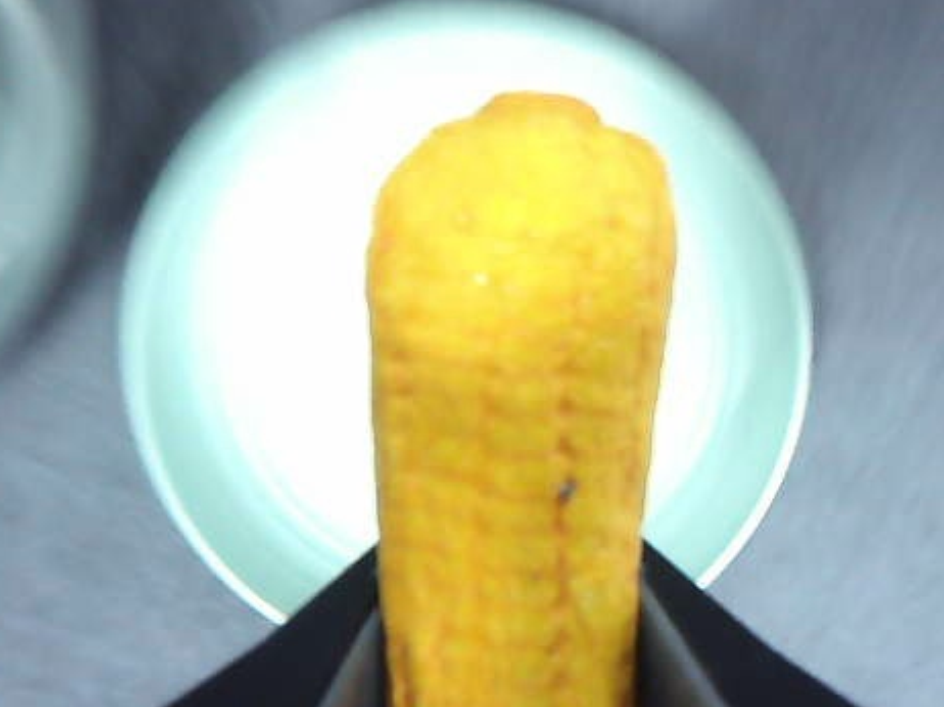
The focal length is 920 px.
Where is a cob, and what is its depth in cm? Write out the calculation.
Location: (520, 487)
Endpoints: (376, 483), (646, 483)
Size in the image = 646 - 376 = 270 px
Real size ≈ 2.9 cm
Depth = focal length * real size / size in the image = 920 * 2.9 / 270 = 9.9 cm
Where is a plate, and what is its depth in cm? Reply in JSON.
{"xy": [191, 346], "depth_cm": 28.0}
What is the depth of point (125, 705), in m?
0.316
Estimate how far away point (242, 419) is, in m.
0.292
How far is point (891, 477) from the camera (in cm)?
31.0
